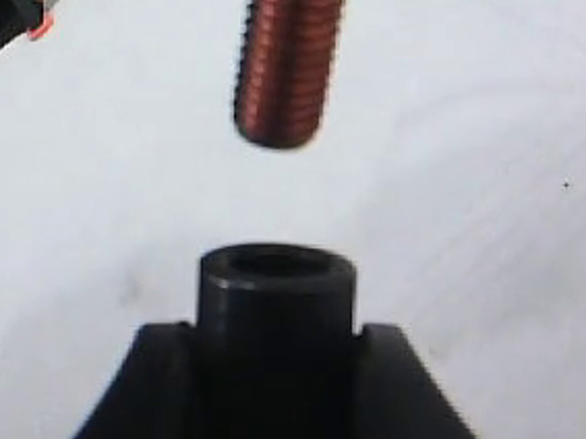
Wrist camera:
From where the picture was taken, the upright black sleeve at 276,392 is about 10.9 cm away.
Seen from the camera, pixel 90,270 lies at a depth of 45.5 cm.
Pixel 243,336 is at a depth of 10.9 cm.
The distance from the camera to pixel 353,431 is 10.9 cm.
Looking through the camera, pixel 141,297 is about 42.2 cm away.
Measured from the camera, pixel 493,162 is 34.7 cm away.
